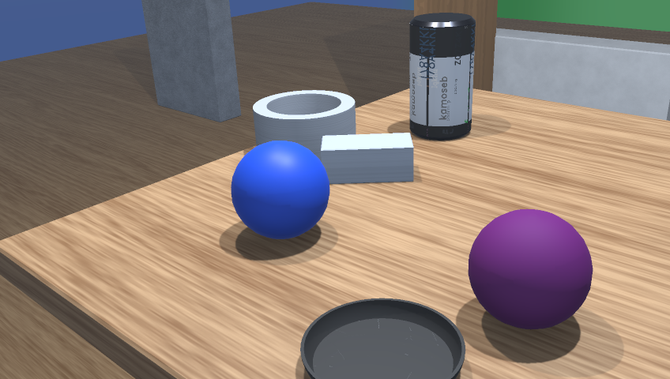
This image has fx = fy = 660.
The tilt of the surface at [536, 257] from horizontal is 50°.
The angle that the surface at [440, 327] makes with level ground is 65°.
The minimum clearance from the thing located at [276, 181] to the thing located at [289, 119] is 10.3 cm.
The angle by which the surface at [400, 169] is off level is 90°.
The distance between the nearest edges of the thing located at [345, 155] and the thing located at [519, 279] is 18.5 cm.
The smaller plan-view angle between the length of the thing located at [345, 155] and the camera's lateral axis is 1°.
